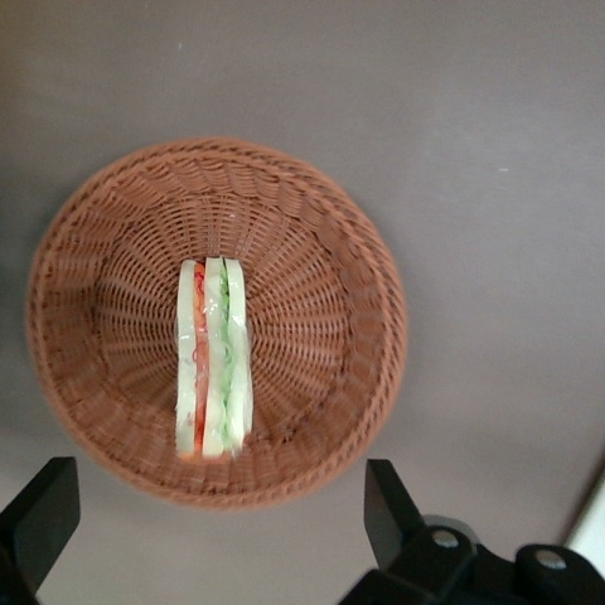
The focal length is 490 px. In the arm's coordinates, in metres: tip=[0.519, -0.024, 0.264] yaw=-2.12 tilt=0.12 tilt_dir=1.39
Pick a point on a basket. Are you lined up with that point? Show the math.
Basket: pixel (340, 315)
Going straight down, the gripper lands at: (276, 312)
Offset right in the image ≈ 0.052 m
Offset up in the image ≈ -0.005 m
Image right, in the arm's axes = (cos(yaw), sin(yaw)) = (cos(-2.12), sin(-2.12)) = (-0.522, -0.853)
Image up, in the arm's axes = (-sin(yaw), cos(yaw)) = (0.853, -0.522)
Move = offset right * image right + offset up * image up = 0.052 * (-0.522, -0.853) + (-0.005) * (0.853, -0.522) = (-0.031, -0.042) m
New position = tip + move = (0.519, -0.024) + (-0.031, -0.042) = (0.488, -0.066) m
Distance to move = sqrt((-0.031)^2 + (-0.042)^2) = 0.052 m
Lined up (within 0.02 m)? 0.052 >= 0.02, so no
